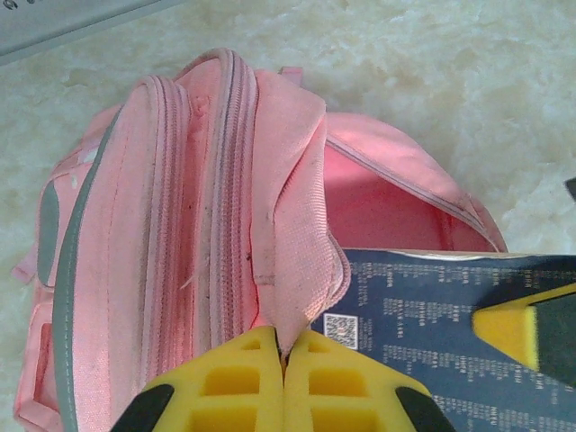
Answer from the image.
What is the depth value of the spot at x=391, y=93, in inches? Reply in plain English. The spot at x=391, y=93 has a depth from the camera of 17.8 inches.
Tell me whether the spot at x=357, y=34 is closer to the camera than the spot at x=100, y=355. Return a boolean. False
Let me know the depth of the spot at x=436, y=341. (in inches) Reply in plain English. The spot at x=436, y=341 is at a depth of 9.0 inches.
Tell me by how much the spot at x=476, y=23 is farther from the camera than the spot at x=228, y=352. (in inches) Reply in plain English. The spot at x=476, y=23 is more remote from the camera than the spot at x=228, y=352 by 15.4 inches.
